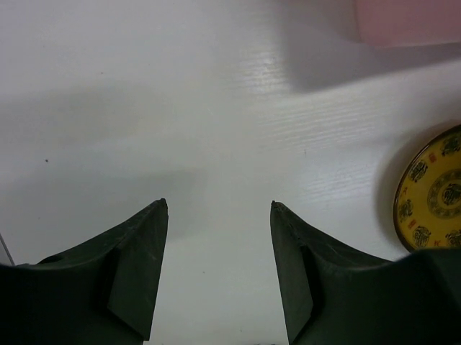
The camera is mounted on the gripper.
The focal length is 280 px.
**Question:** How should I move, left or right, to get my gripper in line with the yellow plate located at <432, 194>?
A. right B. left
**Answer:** A

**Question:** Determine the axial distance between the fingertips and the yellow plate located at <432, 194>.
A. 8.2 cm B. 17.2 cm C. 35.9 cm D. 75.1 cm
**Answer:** A

